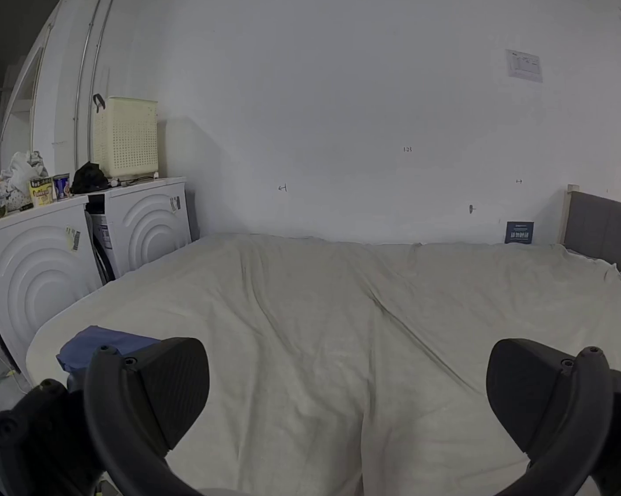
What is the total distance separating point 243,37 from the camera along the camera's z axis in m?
1.07

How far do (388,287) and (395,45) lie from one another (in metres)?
1.13

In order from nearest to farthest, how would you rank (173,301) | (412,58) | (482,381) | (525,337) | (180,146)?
(482,381) < (525,337) < (173,301) < (412,58) < (180,146)

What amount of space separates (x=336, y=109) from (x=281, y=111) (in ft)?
0.97

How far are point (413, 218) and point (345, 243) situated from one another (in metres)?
0.36

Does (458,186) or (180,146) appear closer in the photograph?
(458,186)

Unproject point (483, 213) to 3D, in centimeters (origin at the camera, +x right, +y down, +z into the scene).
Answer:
(86.0, -15.7, 104.0)

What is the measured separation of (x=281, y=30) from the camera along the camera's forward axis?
1.00m

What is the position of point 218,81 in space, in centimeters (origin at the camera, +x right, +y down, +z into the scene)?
(-58.0, -95.6, 120.0)

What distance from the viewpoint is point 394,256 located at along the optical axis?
3.247 ft

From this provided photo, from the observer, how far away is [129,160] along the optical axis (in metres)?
1.14

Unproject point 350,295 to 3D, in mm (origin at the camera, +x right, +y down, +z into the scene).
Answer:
(113, 142, 719)

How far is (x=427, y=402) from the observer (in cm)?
35.9

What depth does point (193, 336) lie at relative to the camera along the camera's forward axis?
558mm

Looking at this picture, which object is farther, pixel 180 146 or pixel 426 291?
pixel 180 146

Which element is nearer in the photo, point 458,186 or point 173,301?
point 173,301

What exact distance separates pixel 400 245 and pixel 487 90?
2.969 ft

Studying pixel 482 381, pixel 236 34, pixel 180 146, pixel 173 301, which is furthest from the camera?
pixel 180 146

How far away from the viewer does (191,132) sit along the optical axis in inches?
53.49

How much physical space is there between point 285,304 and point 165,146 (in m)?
1.47

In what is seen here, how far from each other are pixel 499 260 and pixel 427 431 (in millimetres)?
829

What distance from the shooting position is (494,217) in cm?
102.6

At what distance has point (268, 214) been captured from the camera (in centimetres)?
137.6
